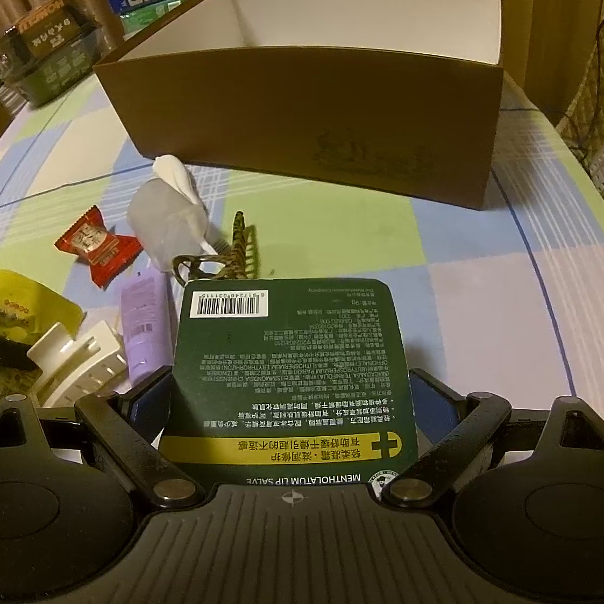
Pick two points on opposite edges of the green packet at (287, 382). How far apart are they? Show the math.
True span: about 6.8 cm
Opposite edges: (174, 380), (409, 386)
Apparent span = sqrt((409 - 174)^2 + (386 - 380)^2) = 235 px
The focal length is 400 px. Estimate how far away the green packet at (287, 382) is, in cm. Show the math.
Distance = focal length * true span / apparent span = 400 * 6.8 / 235 = 11.6 cm
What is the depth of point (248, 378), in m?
0.113
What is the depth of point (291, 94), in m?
0.256
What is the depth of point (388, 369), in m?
0.112
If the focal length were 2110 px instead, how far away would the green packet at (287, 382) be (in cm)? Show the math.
Distance = focal length * true span / apparent span = 2110 * 6.8 / 235 = 61.1 cm
